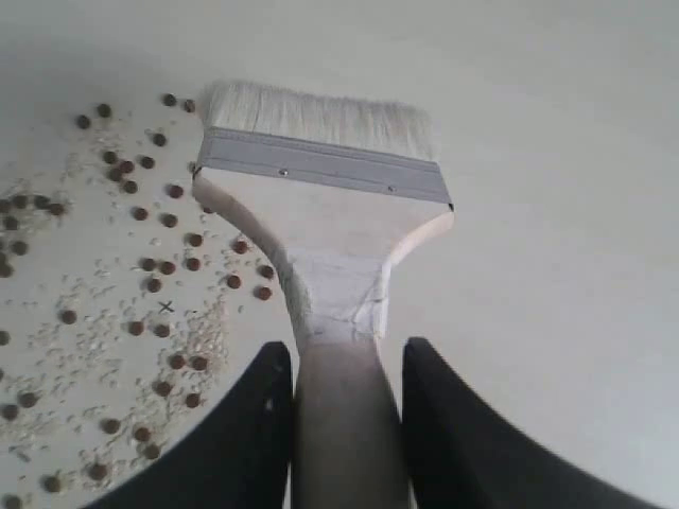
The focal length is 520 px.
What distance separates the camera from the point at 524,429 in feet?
1.05

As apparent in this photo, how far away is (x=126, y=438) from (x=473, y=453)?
26.6 cm

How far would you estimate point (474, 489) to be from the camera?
0.210ft

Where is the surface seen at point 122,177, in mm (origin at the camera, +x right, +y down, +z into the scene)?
(-132, -35, 322)

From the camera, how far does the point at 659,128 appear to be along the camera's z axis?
38.2 centimetres

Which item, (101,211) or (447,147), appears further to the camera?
(447,147)

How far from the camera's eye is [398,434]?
93 mm

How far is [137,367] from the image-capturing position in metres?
0.30

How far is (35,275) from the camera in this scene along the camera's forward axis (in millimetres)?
302

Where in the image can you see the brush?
(319, 212)

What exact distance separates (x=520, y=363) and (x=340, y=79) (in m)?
0.22

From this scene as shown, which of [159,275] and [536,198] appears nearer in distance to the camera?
[159,275]

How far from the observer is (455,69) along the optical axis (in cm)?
37.4

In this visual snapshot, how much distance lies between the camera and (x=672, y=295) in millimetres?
352

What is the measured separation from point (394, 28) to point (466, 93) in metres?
0.07

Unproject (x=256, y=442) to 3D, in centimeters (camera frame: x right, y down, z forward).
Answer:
(-1.2, 3.1, 7.9)

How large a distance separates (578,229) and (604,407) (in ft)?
0.38
